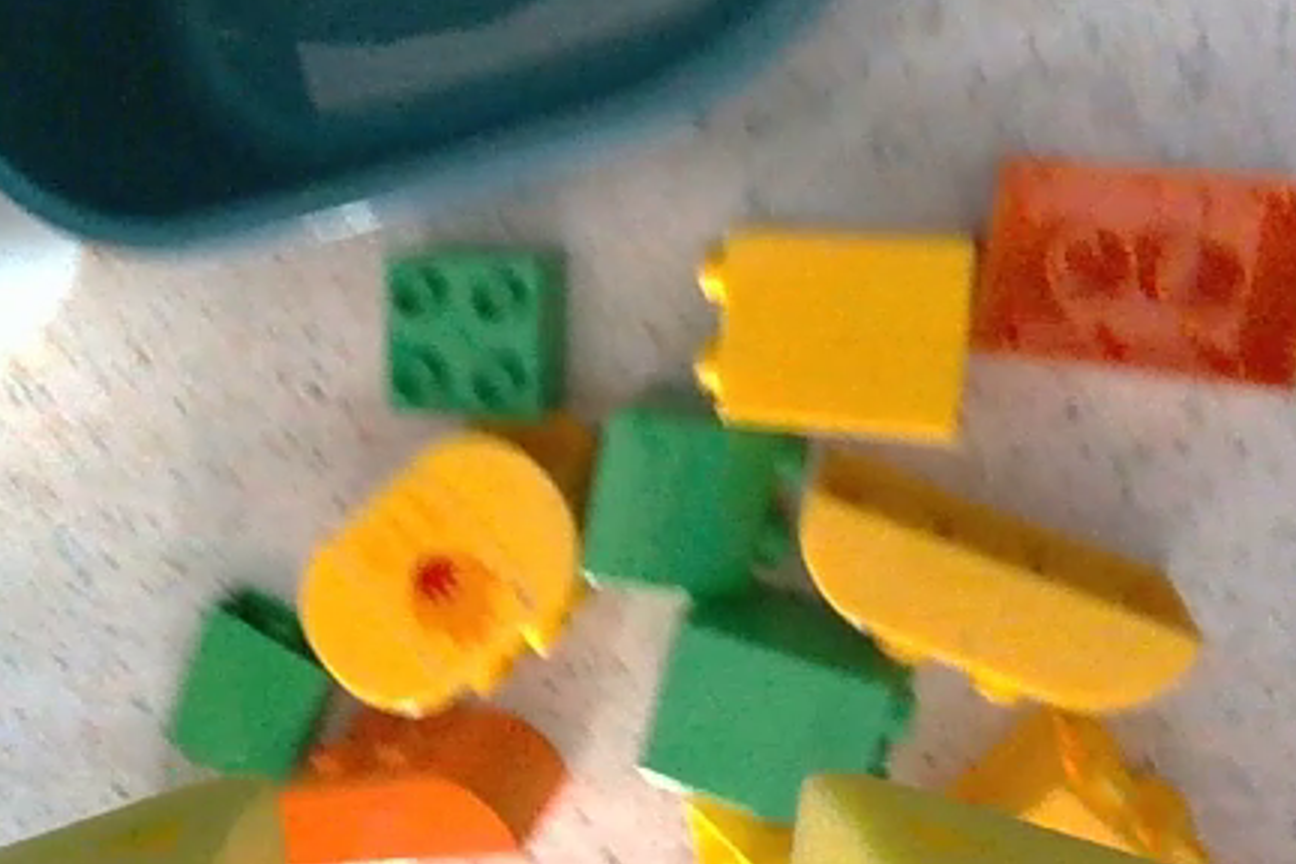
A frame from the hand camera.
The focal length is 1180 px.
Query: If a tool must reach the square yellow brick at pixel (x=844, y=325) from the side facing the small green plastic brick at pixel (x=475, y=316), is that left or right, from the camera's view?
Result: Left
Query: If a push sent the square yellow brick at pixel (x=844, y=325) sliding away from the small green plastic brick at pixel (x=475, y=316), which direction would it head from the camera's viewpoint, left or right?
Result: Right
